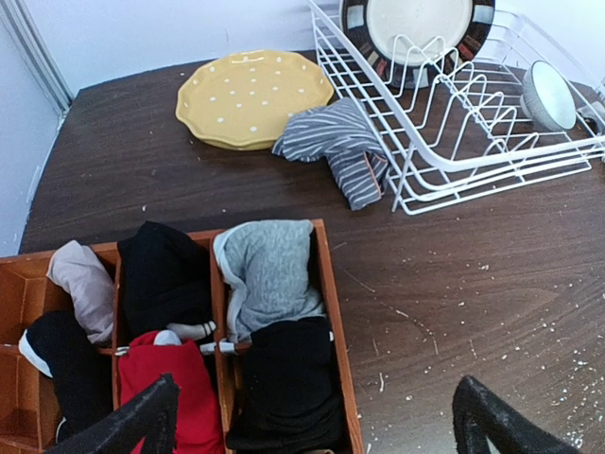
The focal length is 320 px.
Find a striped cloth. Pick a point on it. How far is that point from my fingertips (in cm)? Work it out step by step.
Where the fingertips would meet: at (314, 398), depth ≈ 9.3 cm
Striped cloth: at (335, 132), depth ≈ 27.9 cm
Forward = object depth - fingertip depth = 27.9 - 9.3 = 18.6 cm
Right of the fingertips ≈ 2.1 cm
Down from the fingertips ≈ -14.6 cm
Total distance = √(forward² + right² + down²) = √(18.6² + 2.1² + (-14.6)²) = 23.7 cm
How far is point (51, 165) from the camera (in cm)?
33.3
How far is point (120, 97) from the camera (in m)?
0.393
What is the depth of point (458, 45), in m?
0.361
